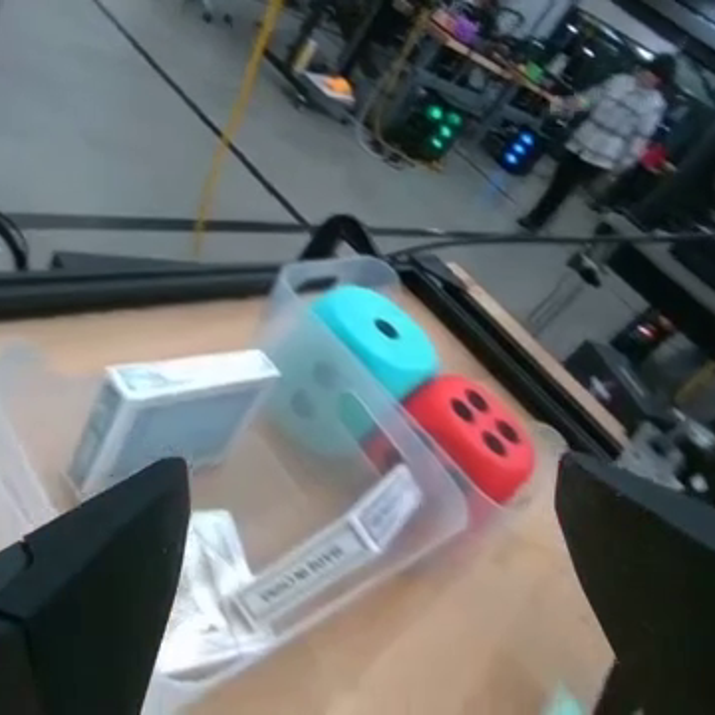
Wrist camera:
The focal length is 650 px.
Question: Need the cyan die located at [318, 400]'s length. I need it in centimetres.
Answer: 10.8 cm

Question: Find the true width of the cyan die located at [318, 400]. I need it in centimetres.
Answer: 6.6 cm

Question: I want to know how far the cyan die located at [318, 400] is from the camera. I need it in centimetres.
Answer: 37.2 cm

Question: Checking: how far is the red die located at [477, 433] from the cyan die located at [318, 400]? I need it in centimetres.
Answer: 9.1 cm

